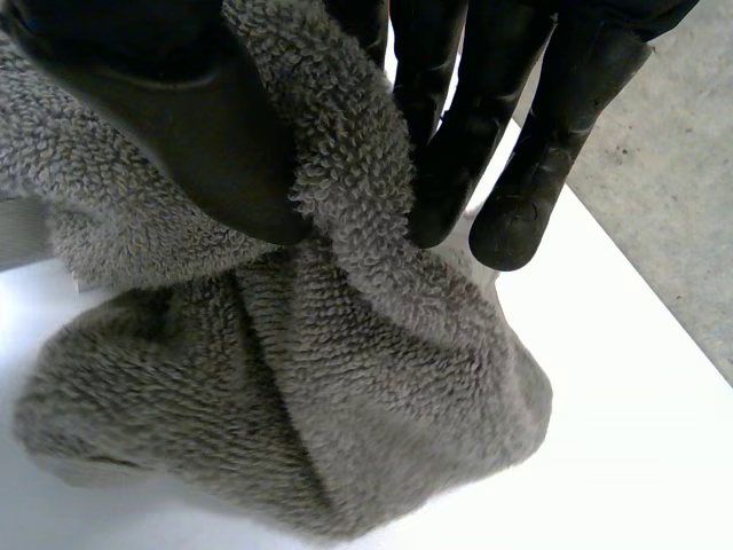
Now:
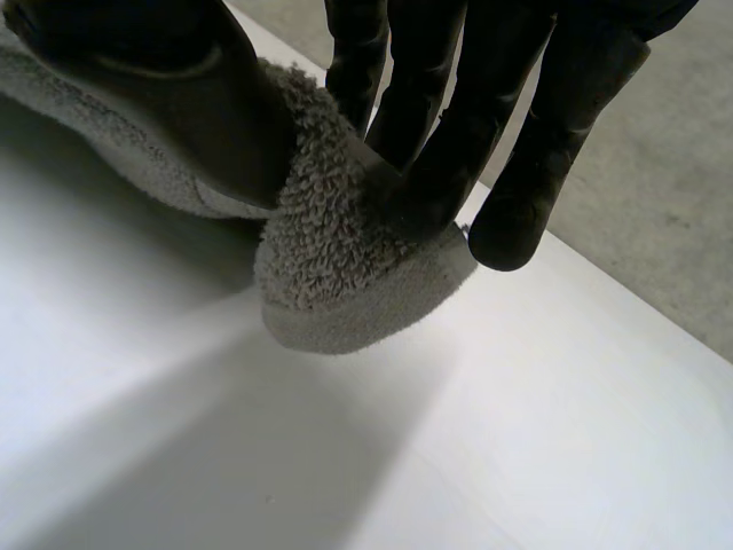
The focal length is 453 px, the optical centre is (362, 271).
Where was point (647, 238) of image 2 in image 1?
[727, 282]
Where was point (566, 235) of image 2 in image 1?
[633, 253]
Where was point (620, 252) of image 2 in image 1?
[689, 288]
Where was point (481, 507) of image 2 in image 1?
out of view
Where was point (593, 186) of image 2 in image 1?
[684, 207]
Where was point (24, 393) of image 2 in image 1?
out of view
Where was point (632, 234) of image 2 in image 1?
[711, 272]
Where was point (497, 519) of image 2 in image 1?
out of view
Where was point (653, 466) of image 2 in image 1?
out of view
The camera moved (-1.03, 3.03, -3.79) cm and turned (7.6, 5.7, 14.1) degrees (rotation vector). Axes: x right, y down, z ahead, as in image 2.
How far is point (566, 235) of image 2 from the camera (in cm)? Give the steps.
In image 1: (633, 253)
Lens distortion: small
Without the rotation = (633, 253) rotated by (-7.6, -5.7, -14.1) degrees = (570, 255)
Shift in y = 255 − 235 = 20 px
Pixels from centre = 255 − 271 = -16 px
Depth = (focal length × move down − pixels from centre × move ahead) / shift = (453 × 3.03 − (-16) × (-3.79)) / 20 = (1372.59 − 60.64) / 20 = 1311.95 / 20 = 65.6 cm
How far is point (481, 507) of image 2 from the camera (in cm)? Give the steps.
In image 1: out of view, so can't triangulate
Depth ≈ 19.9 cm
